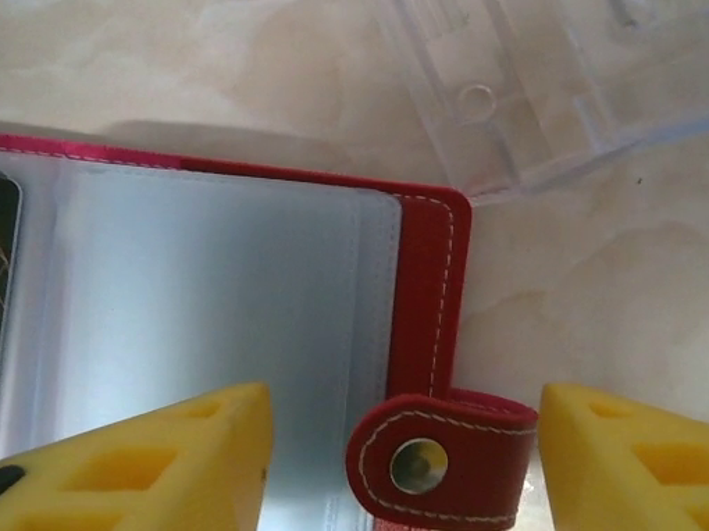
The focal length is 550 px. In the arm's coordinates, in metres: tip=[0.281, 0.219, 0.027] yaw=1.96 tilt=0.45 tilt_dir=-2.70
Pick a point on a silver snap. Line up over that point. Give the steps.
Silver snap: pixel (420, 462)
Where the gripper would land: (407, 409)
Error right in the picture ~ 0.001 m
Error up in the picture ~ -0.007 m
Picture right, in the arm's axes = (cos(yaw), sin(yaw)) = (cos(1.96), sin(1.96)) = (-0.379, 0.925)
Picture up, in the arm's axes = (-sin(yaw), cos(yaw)) = (-0.925, -0.379)
Move = error right * picture right + error up * picture up = 0.001 * (-0.379, 0.925) + (-0.007) * (-0.925, -0.379) = (0.006, 0.004) m
New position = tip + move = (0.281, 0.219) + (0.006, 0.004) = (0.287, 0.223) m
Distance to move = sqrt(0.006**2 + 0.004**2) = 0.007 m
Lined up before the move (within 0.02 m)? 0.007 < 0.02, so yes
